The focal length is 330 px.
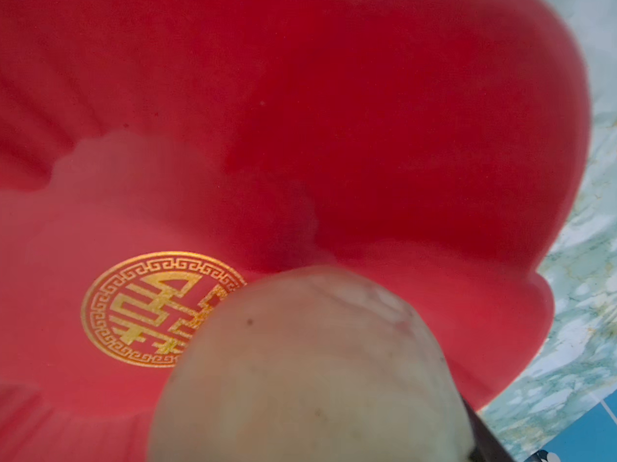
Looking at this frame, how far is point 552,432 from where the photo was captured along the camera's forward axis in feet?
1.316

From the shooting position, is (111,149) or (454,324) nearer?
(111,149)

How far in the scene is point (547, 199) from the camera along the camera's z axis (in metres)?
0.077

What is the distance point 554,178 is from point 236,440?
3.29 inches

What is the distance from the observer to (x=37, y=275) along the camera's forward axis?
0.336 ft

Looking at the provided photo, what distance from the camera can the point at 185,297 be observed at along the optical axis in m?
0.125

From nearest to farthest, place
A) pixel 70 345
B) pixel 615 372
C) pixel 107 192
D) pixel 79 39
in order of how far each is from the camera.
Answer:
1. pixel 79 39
2. pixel 107 192
3. pixel 70 345
4. pixel 615 372

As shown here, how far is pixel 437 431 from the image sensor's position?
0.212 feet

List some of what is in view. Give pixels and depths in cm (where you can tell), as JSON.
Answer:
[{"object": "gold seal", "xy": [155, 309], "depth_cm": 12.4}, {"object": "red plate", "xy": [388, 91]}]

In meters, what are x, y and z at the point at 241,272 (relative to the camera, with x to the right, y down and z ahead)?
(-0.025, 0.015, 0.127)

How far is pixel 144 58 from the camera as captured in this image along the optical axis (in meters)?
0.072

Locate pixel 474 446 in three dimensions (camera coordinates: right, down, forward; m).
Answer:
(0.034, 0.041, 0.067)

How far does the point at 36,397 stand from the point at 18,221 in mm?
79

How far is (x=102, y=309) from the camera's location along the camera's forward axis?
4.61 inches

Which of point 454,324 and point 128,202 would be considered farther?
point 454,324

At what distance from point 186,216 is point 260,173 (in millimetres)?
28

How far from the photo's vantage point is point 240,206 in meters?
0.111

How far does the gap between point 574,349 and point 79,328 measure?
1.136 feet
